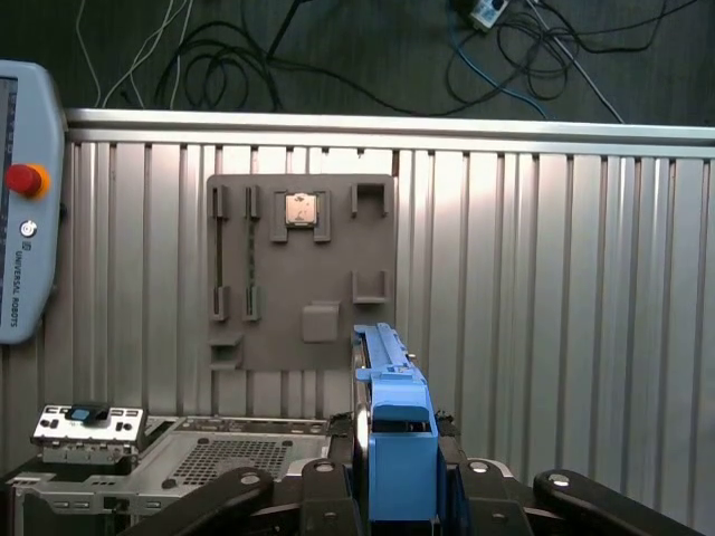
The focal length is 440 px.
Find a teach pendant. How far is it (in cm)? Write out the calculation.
Pixel: (22, 201)
Opposite edges: (32, 64), (32, 335)
Apparent size = 335 - 64 = 271 px
True size ~ 28.5 cm
Distance = focal length * true size / apparent size = 440 * 28.5 / 271 = 46.3 cm
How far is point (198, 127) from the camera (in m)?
0.497
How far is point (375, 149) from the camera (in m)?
0.498
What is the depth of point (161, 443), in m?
0.418
